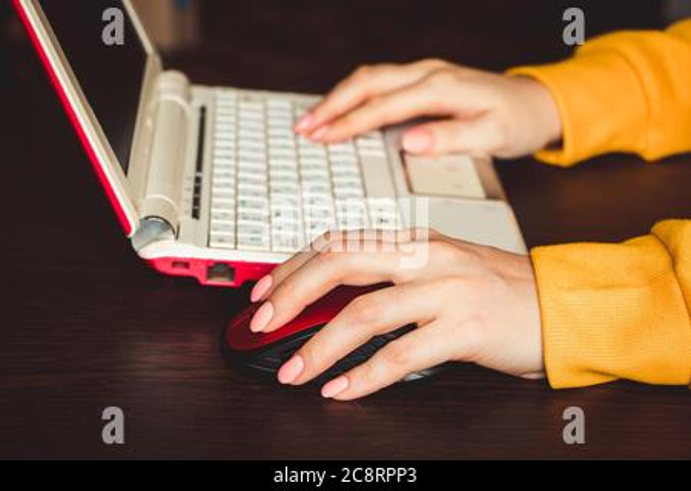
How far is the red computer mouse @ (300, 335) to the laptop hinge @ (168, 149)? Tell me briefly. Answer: It comes to 15.2 cm.
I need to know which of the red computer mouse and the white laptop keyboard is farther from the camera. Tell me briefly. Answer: I'd go with the white laptop keyboard.
